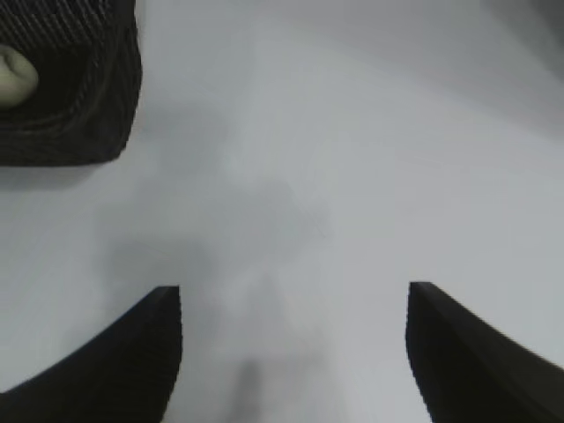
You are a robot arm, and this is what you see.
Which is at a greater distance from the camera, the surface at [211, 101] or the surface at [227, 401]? the surface at [211, 101]
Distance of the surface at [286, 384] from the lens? 12.3 in
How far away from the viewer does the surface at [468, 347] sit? 3.4 in
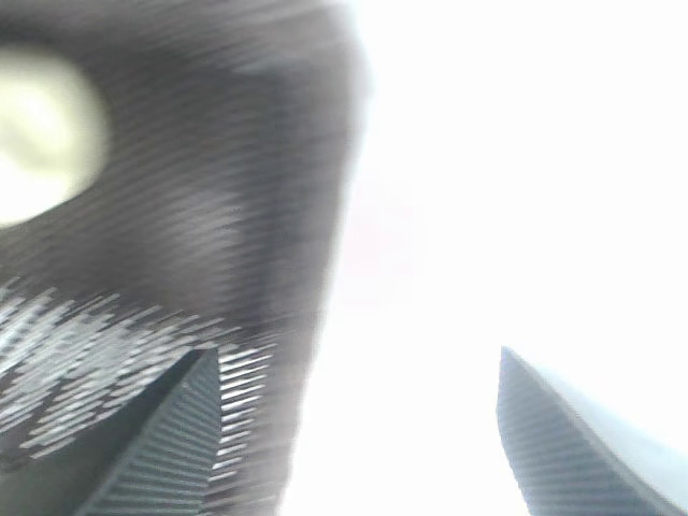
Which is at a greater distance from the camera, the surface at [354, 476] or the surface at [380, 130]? the surface at [354, 476]
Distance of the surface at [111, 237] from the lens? 10.3 in
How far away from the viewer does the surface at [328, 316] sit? 10.1 in
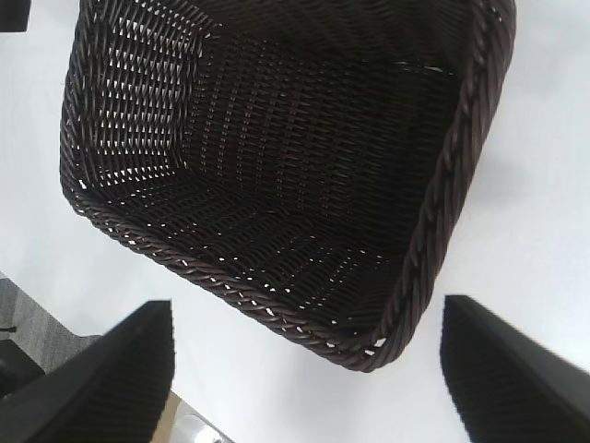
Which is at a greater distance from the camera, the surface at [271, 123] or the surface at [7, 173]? the surface at [7, 173]
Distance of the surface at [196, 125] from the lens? 15.2 in
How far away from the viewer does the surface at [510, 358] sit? 3.4 in
